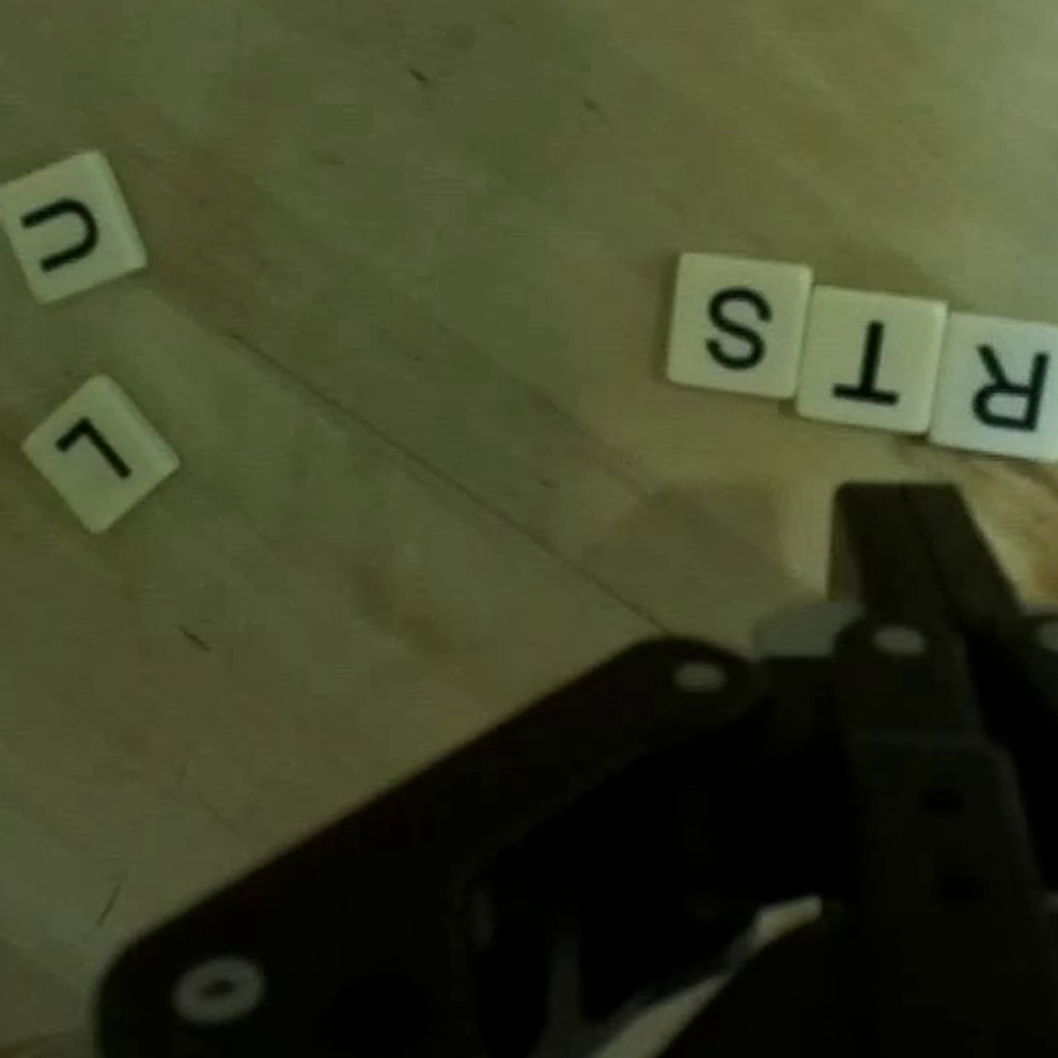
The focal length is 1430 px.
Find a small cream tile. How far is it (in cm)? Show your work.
Position in the image: (100, 452)
Endpoints: (60, 407), (138, 499)
Size in the image = √((138 − 60)² + (499 − 407)²) = 121 px
True size ≈ 1.9 cm
Depth = focal length × true size / size in the image = 1430 × 1.9 / 121 = 22.5 cm
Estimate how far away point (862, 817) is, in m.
0.095
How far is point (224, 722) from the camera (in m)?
0.235
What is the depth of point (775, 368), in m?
0.203
